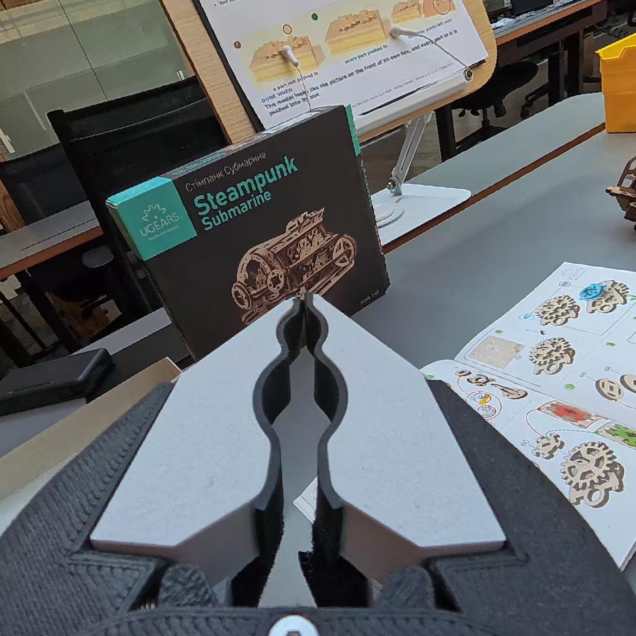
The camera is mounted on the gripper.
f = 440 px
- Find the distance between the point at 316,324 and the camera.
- About 12.1 centimetres.
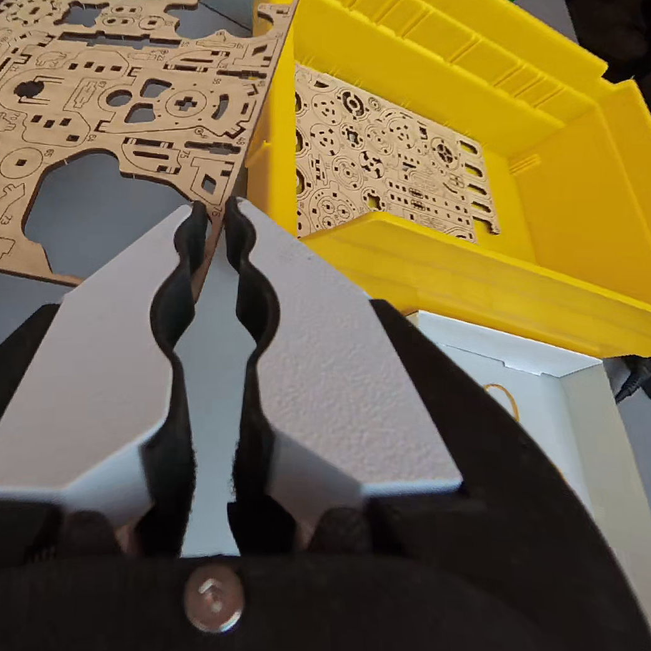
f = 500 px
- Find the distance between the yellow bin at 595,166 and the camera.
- About 42.5 centimetres.
